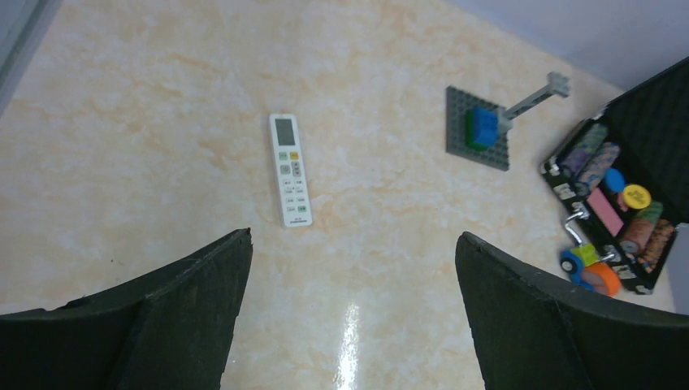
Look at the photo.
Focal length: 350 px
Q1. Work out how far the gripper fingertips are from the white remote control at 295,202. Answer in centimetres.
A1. 29.3 centimeters

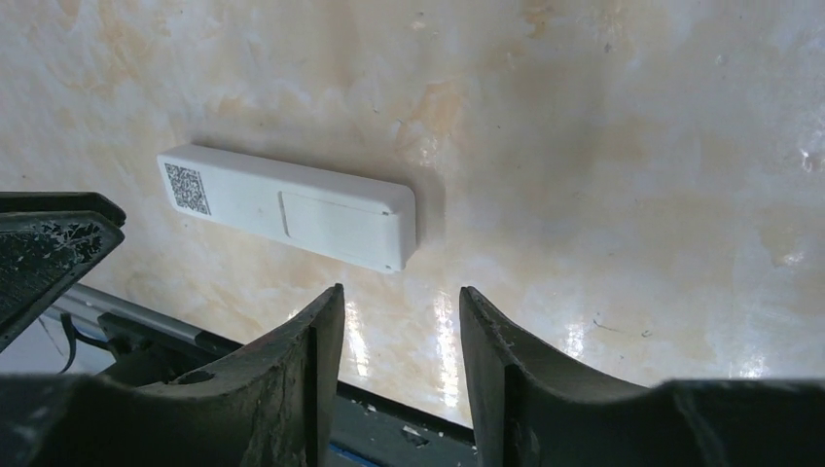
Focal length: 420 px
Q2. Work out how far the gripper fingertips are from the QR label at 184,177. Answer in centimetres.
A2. 14.6 centimeters

